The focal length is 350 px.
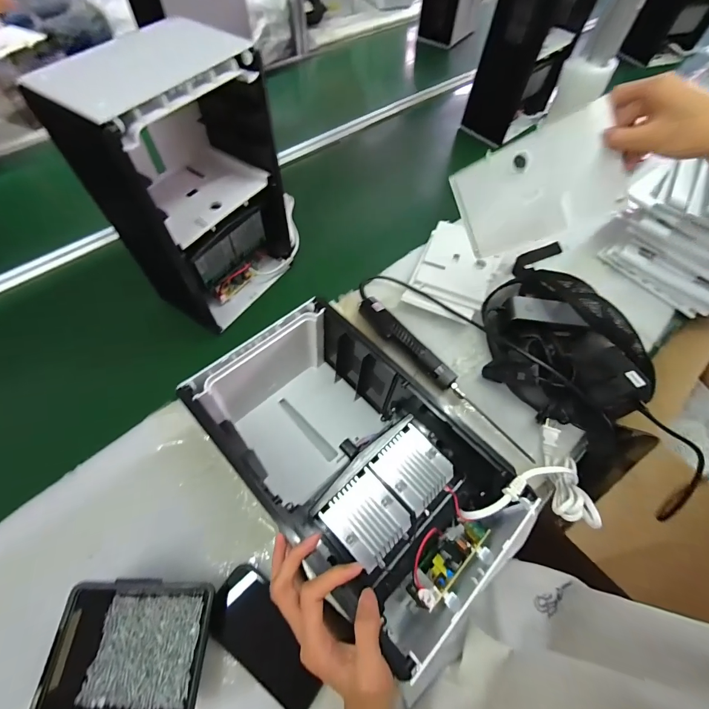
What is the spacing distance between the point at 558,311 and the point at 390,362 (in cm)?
34.1

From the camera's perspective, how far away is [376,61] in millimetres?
1580

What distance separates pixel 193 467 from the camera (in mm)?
477

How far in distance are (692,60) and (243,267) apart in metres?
2.074

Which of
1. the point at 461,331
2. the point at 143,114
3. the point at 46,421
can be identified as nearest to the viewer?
the point at 143,114

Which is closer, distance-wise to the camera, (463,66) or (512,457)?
(512,457)

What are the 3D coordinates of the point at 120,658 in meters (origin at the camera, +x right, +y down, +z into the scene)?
(-0.245, 0.318, 0.371)

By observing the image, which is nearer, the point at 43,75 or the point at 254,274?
the point at 43,75

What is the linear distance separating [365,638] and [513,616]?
0.318 meters

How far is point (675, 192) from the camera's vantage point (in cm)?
63.5

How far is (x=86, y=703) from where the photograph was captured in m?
0.347

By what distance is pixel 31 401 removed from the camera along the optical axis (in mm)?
1036

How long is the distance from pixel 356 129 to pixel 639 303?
2.746 feet

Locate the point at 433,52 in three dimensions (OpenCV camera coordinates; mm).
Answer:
(300, -1145, 1347)

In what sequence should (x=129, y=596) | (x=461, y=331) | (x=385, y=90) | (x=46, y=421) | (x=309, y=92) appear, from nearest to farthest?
1. (x=129, y=596)
2. (x=461, y=331)
3. (x=46, y=421)
4. (x=309, y=92)
5. (x=385, y=90)

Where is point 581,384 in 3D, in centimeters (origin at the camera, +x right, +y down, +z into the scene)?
(34.2, 4.5, 53.6)

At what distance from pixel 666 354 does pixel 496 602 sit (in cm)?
61.6

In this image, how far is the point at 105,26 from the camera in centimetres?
95.2

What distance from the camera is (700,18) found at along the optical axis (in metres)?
1.343

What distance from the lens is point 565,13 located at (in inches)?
34.17

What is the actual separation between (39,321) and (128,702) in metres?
0.996

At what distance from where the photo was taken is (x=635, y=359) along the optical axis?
528 mm

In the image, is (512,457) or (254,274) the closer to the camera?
(512,457)
